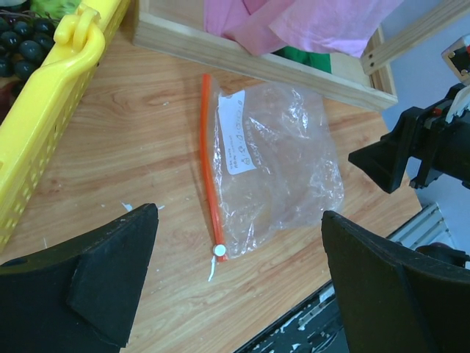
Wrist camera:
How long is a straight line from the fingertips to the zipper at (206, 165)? Looks like 260 millimeters.
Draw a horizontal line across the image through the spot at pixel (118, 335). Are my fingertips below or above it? The fingertips appear above the spot at pixel (118, 335) in the image.
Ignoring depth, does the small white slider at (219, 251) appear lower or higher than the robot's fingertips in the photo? In the photo, the small white slider at (219, 251) appears lower than the robot's fingertips.
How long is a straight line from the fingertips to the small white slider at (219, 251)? Looks like 258 millimeters.
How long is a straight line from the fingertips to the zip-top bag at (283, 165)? Looks like 360 millimeters.
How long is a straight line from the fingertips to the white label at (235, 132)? Looks like 280 millimeters.
